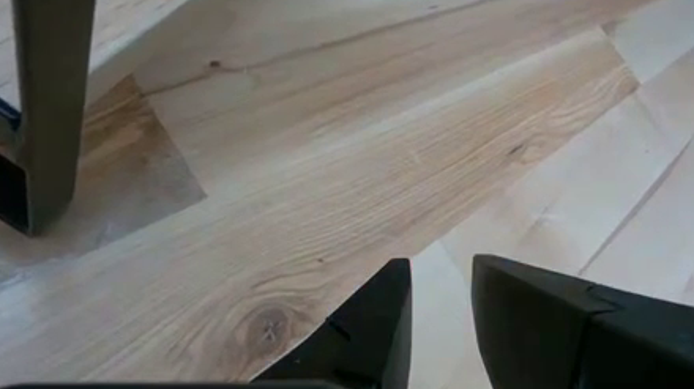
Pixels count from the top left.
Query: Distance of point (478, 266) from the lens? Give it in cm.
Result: Its depth is about 9.3 cm.
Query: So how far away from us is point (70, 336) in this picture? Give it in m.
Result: About 0.115 m from the camera.
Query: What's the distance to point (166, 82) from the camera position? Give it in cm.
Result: Estimated at 15.4 cm.
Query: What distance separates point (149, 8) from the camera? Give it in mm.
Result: 101 mm, roughly.
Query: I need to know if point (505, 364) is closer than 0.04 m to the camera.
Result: No.
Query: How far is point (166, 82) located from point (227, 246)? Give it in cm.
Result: I get 5.3 cm.
